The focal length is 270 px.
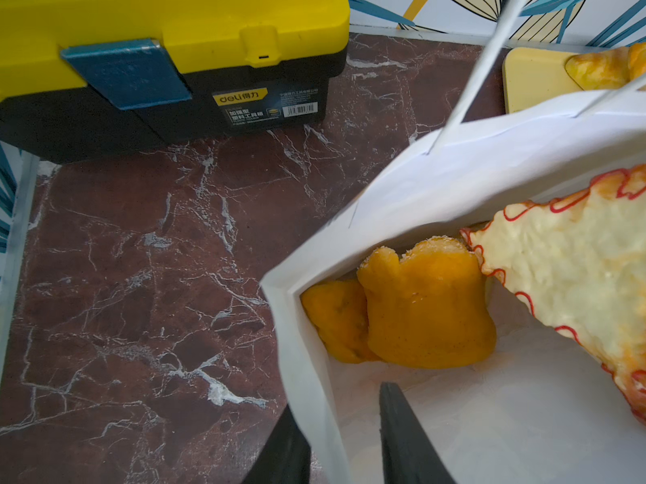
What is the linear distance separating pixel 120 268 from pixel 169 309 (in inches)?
2.90

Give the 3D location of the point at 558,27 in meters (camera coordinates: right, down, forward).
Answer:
(0.375, -0.321, 0.398)

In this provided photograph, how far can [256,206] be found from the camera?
0.353m

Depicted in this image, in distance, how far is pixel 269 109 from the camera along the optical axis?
0.317 metres

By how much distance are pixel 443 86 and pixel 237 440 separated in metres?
0.507

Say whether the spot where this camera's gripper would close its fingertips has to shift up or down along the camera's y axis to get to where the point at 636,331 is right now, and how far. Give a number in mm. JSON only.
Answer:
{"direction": "up", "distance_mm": 18}

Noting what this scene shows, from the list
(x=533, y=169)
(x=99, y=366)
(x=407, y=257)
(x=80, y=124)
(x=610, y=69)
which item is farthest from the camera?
(x=610, y=69)

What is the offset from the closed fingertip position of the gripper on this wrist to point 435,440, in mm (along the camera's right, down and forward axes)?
(61, 65, 68)

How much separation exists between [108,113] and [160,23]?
0.110m

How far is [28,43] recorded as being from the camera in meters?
0.200

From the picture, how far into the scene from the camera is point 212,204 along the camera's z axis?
1.154ft

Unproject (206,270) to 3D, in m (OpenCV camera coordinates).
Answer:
(-0.138, 0.032, 0.340)

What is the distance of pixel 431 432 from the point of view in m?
0.168

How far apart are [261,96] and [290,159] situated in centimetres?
8.6

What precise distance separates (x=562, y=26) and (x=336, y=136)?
1.331 feet

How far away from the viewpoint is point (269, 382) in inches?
12.74

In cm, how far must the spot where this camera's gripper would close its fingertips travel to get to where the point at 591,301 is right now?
10.7

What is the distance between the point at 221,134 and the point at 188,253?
5.66 inches

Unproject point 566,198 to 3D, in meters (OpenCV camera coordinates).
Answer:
(0.113, -0.019, 0.116)

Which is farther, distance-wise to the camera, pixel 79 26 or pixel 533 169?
pixel 79 26

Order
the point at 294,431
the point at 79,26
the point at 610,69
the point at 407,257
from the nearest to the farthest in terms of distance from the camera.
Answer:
the point at 294,431 → the point at 407,257 → the point at 79,26 → the point at 610,69

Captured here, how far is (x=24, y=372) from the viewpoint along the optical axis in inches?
12.69

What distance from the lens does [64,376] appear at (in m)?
0.322

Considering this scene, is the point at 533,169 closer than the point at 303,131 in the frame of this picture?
Yes

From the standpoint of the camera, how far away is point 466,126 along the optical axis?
86 millimetres

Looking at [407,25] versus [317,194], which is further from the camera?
[407,25]

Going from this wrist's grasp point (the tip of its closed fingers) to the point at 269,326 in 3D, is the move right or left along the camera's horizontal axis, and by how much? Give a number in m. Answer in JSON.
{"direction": "left", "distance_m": 0.071}
